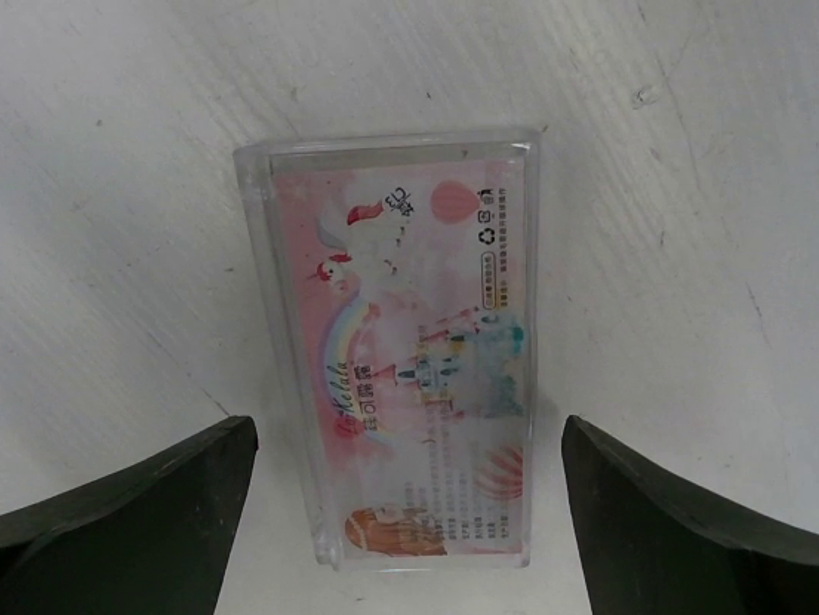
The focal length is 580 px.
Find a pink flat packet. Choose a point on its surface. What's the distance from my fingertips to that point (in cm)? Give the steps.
Where the fingertips would meet: pixel (406, 429), depth: about 14.9 cm
Pink flat packet: pixel (410, 356), depth: about 13.4 cm
Ahead = object depth - fingertip depth = 13.4 - 14.9 = -1.5 cm
Right of the fingertips: about 0.2 cm
Down from the fingertips: about -1.8 cm
Straight-line distance = sqrt(ahead^2 + right^2 + down^2) = sqrt((-1.5)^2 + 0.2^2 + (-1.8)^2) = 2.4 cm
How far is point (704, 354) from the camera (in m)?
0.15
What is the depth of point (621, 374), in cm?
15.1
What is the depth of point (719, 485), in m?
0.17
